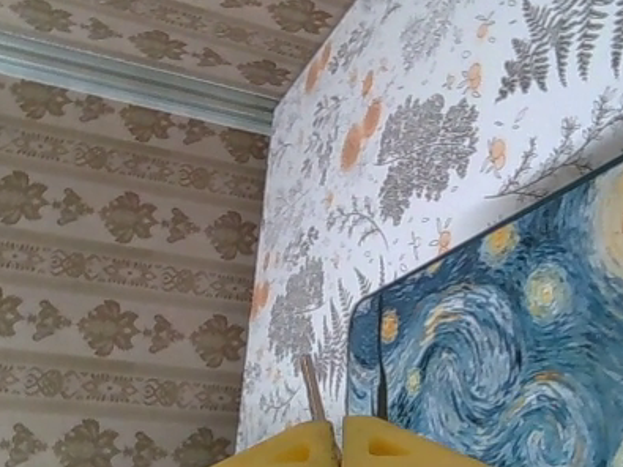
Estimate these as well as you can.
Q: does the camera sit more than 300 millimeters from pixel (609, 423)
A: no
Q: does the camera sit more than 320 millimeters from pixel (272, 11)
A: yes
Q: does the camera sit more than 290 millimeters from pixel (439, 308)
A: no
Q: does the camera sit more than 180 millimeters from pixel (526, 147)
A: yes
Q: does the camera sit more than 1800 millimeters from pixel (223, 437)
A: no
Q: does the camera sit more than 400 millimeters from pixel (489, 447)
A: no
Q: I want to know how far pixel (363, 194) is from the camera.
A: The image puts pixel (363, 194) at a depth of 471 millimeters.
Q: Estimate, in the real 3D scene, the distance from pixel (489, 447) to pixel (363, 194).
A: Taking depth into account, pixel (489, 447) and pixel (363, 194) are 320 millimeters apart.
